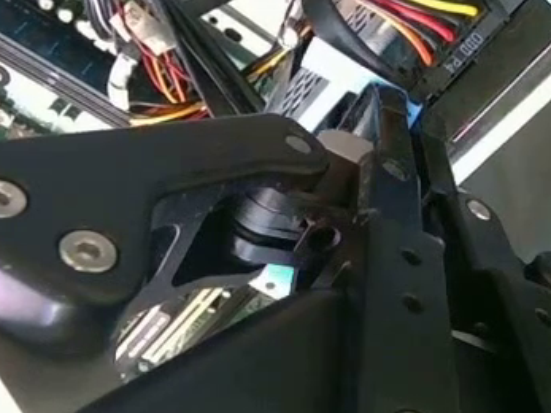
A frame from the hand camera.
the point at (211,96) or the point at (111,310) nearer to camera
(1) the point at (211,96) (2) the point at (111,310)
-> 2
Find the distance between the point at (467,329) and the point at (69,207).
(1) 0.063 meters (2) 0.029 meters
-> 1
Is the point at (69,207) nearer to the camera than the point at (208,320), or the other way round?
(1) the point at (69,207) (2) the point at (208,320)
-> 1
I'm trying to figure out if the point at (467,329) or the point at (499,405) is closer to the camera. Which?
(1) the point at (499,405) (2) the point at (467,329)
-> 1
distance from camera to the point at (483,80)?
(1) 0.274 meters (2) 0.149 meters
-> 2
